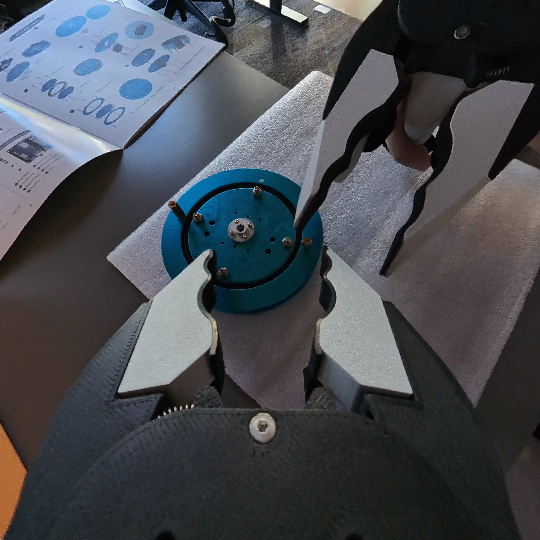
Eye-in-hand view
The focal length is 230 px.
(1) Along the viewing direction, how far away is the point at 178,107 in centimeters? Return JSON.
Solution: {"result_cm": 26.6}
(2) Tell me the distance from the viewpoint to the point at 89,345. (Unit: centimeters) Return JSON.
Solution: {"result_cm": 17.4}
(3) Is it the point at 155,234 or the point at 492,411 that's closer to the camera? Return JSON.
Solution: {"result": "point at 492,411"}
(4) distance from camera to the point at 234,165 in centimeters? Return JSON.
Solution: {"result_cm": 22.5}
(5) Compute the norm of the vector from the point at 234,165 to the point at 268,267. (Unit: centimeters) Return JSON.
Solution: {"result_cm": 12.7}
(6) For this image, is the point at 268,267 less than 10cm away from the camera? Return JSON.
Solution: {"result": false}
